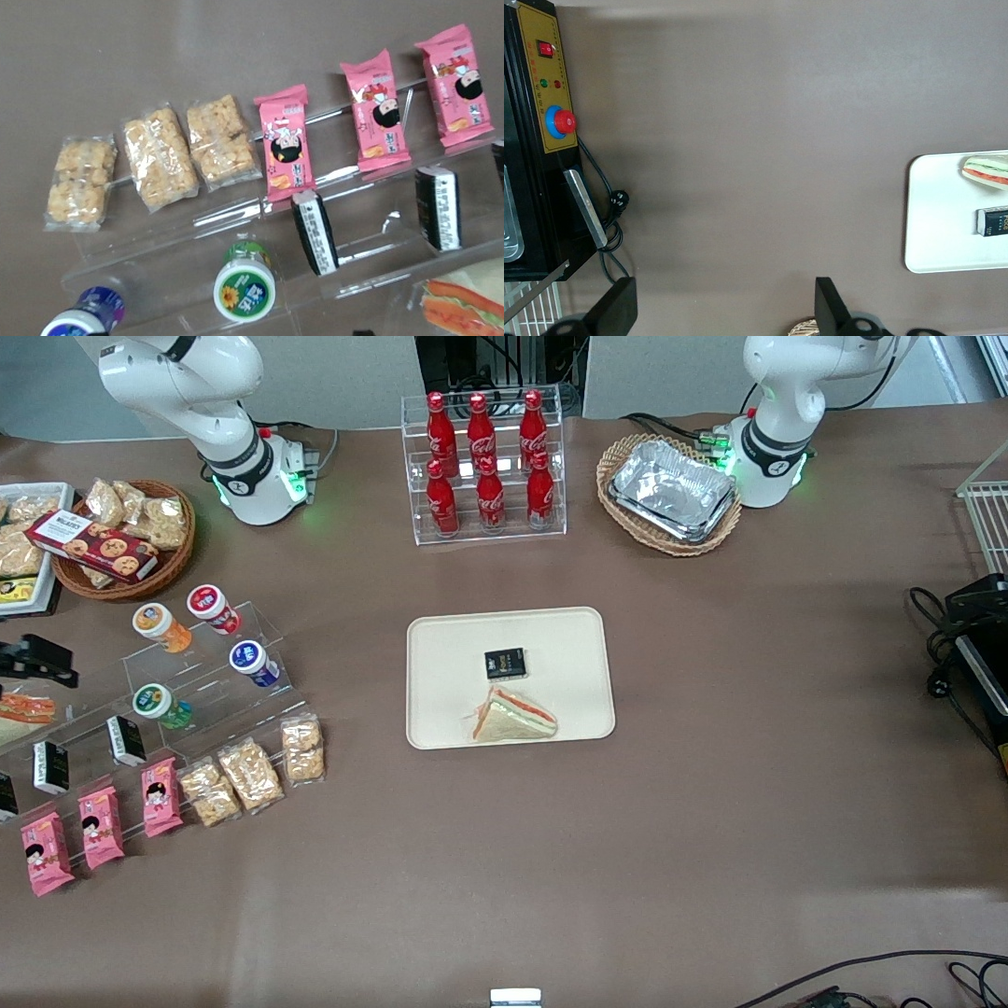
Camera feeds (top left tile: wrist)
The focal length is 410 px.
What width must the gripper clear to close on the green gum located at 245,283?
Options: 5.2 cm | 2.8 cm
5.2 cm
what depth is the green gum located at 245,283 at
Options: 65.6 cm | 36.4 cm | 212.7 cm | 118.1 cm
36.4 cm
